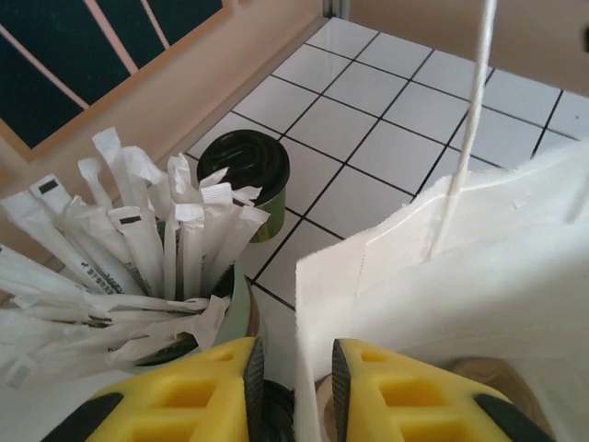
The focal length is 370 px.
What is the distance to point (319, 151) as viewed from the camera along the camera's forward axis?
0.496 metres

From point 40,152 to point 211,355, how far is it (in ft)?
1.322

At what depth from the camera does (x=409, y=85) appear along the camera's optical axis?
0.557 meters

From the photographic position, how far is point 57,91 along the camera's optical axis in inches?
14.46

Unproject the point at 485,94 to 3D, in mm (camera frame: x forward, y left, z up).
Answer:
(537, -287, 191)

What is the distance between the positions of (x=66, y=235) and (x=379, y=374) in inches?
8.20

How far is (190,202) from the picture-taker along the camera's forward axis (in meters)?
0.185

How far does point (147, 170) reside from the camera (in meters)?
0.191

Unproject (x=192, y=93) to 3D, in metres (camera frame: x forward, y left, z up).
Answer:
(0.518, 0.143, 0.185)

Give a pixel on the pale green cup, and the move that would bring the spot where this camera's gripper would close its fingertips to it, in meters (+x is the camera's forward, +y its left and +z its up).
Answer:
[237,313], offset (0.146, 0.038, -0.025)

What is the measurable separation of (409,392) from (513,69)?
2.285ft

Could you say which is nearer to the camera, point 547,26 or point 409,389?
point 409,389

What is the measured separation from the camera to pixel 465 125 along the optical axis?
50.6 centimetres

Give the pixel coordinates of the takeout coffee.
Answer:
[244, 171]

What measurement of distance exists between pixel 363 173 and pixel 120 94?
31.1 centimetres

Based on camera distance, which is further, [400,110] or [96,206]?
[400,110]

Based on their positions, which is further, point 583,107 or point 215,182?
point 583,107

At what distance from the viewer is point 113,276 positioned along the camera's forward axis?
23.4 cm

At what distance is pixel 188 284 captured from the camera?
235mm
